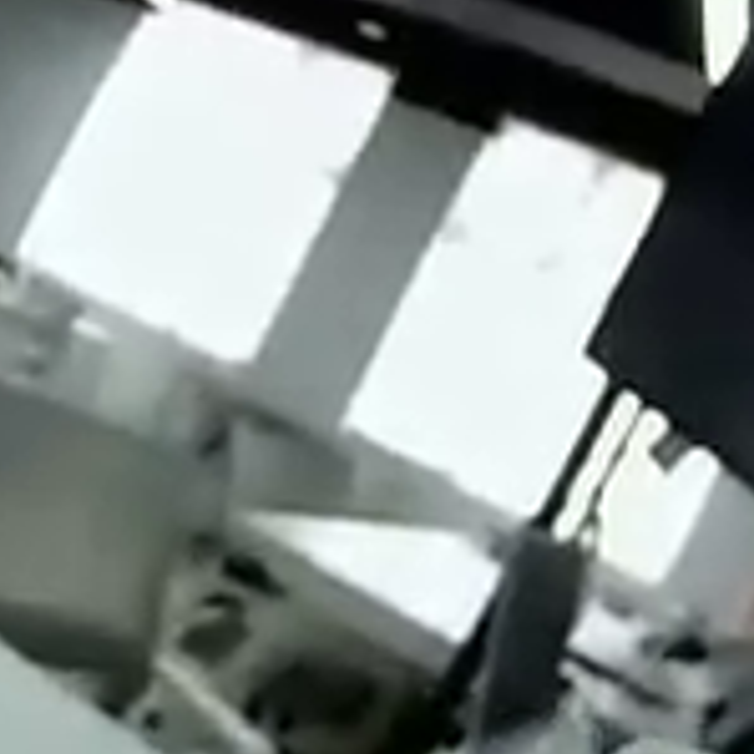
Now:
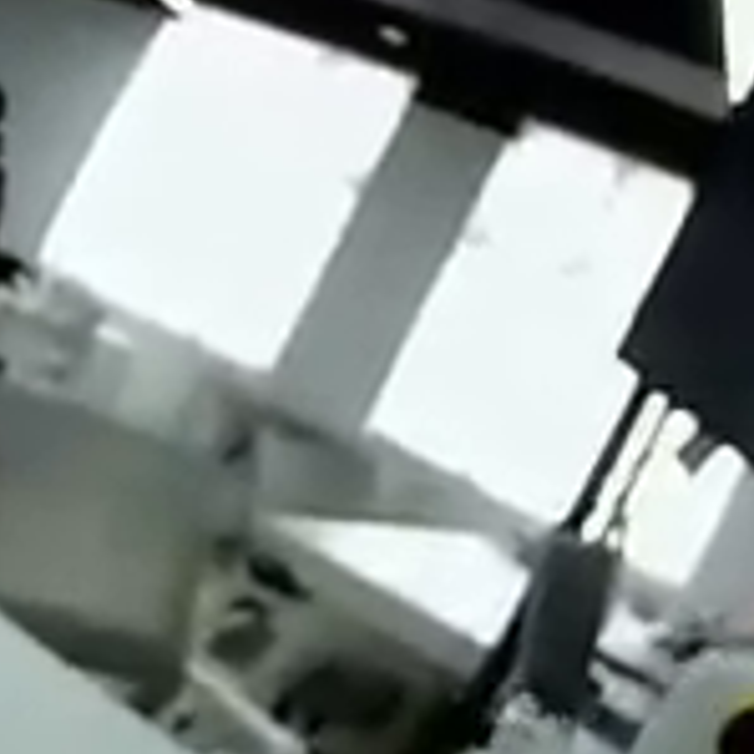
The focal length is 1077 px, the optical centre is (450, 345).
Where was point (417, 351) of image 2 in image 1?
[394, 346]
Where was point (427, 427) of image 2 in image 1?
[404, 423]
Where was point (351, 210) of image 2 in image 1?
[330, 203]
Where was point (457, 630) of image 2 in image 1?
[429, 627]
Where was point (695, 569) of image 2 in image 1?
[672, 568]
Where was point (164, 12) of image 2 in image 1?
[144, 6]
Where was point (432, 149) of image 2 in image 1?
[411, 144]
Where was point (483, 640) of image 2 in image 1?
[453, 637]
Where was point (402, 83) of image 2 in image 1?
[381, 78]
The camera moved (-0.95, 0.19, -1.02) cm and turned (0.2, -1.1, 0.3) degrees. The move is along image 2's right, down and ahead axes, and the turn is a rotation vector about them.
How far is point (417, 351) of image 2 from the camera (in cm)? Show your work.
In image 1: (394, 346)
Lens distortion: small
Corrected for the turn = (394, 346) rotated by (-0.2, 1.1, -0.3) degrees = (415, 350)
Shift in x = 415 - 417 = -2 px, too small to triangulate
Depth: about 515.1 cm
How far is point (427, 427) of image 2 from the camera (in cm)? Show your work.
In image 1: (404, 423)
Lens distortion: small
Corrected for the turn = (404, 423) rotated by (-0.2, 1.1, -0.3) degrees = (425, 427)
Shift in x = 425 - 427 = -2 px, too small to triangulate
Depth: about 506.3 cm
